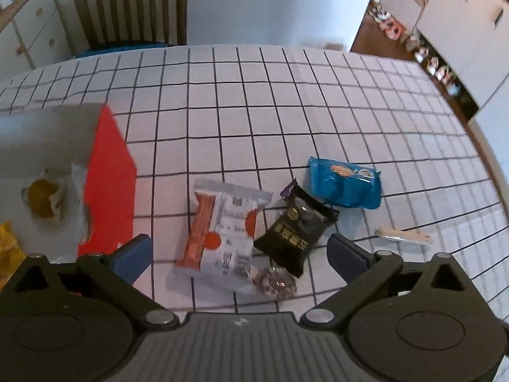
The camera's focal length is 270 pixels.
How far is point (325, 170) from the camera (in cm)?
27.1
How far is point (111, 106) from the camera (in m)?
0.327
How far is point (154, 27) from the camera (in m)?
0.858
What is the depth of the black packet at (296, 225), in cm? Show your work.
Real span: about 7.1 cm
Opposite edges: (274, 261), (314, 198)
Apparent span = sqrt((314 - 274)^2 + (261 - 198)^2) = 75 px
Distance = focal length * real span / apparent span = 270 * 7.1 / 75 = 25.6 cm
